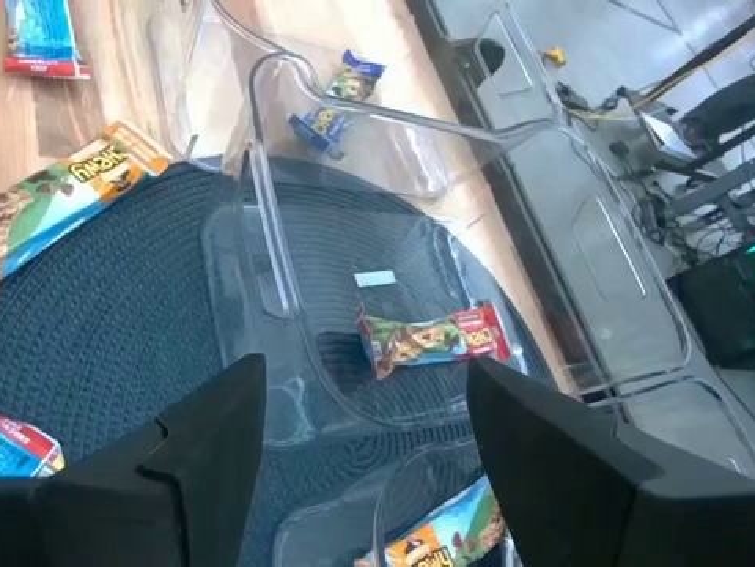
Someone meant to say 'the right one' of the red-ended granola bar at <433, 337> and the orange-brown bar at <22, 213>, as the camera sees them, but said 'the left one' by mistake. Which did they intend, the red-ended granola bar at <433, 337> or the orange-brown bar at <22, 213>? The red-ended granola bar
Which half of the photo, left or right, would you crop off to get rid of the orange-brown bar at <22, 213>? Left
